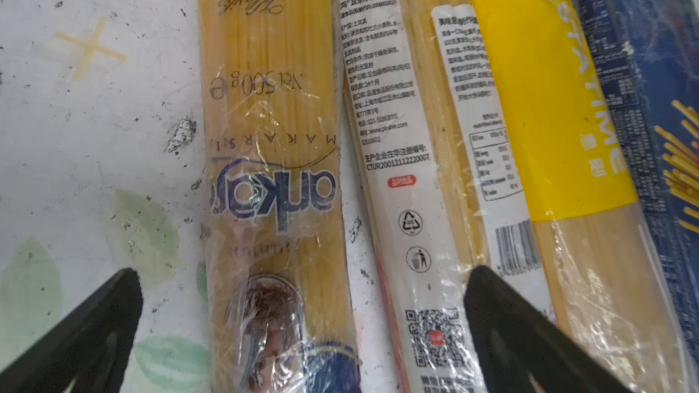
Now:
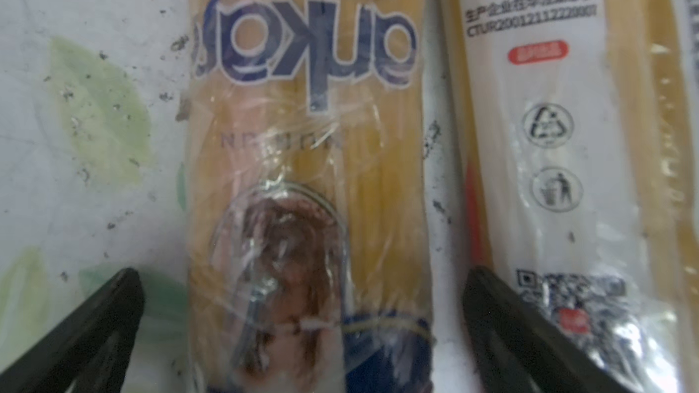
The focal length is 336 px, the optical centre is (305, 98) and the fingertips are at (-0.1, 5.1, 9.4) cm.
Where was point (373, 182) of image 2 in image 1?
[315, 268]
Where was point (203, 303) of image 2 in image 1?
[222, 351]
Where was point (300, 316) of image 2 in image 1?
[278, 350]
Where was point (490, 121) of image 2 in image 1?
[382, 220]
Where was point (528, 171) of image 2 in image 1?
[404, 250]
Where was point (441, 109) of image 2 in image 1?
[360, 208]
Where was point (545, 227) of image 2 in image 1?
[416, 282]
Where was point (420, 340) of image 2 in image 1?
[347, 359]
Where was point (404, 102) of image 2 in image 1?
[330, 218]
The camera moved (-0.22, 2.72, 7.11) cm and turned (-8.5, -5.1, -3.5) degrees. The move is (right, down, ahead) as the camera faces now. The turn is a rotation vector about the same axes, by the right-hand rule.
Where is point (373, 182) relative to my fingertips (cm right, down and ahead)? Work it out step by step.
In image 1: (315, 268)
Lens distortion: small
Corrected for the turn = (315, 268) rotated by (8.5, 5.1, 3.5) degrees = (335, 211)
Disparity in x = 335 − 373 = -38 px
Pixels from centre = 335 − 305 = 30 px
Depth = (focal length × move right − pixels from centre × move ahead) ÷ disparity = (336 × (-0.22) − 30 × 7.11) ÷ (-38) = (-73.92 − 213.3) ÷ (-38) = -287.22 ÷ (-38) = 7.6 cm
Right of the camera = (x − centre x) × depth ÷ focal length = (373 − 305) × 7.6 ÷ 336 = 1.5 cm
Down from the camera = (y − centre y) × depth ÷ focal length = (182 − 98) × 7.6 ÷ 336 = 1.9 cm
From the fingertips = (right, down, depth) − fingertips = (1.5, 1.9, 7.6) − (-0.1, 5.1, 9.4) = (1.6, -3.2, -1.8) cm
Between the fingers? no
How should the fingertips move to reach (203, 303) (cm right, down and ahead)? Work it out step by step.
In image 1: (222, 351)
Lens distortion: small
Corrected for the turn = (222, 351) rotated by (8.5, 5.1, 3.5) degrees = (247, 273)
Disparity in x = 247 − 203 = 44 px
Pixels from centre = 247 − 305 = -58 px
Depth = (focal length × move right − pixels from centre × move ahead) ÷ disparity = (336 × (-0.22) − (-58) × 7.11) ÷ 44 = (-73.92 − (-412.38)) ÷ 44 = 338.46 ÷ 44 = 7.7 cm
Right of the camera ≈ -2.3 cm
Down from the camera ≈ 4.4 cm
From the fingertips = (right, down, depth) − fingertips = (-2.3, 4.4, 7.7) − (-0.1, 5.1, 9.4) = (-2.2, -0.7, -1.7) cm
Between the fingers? maybe
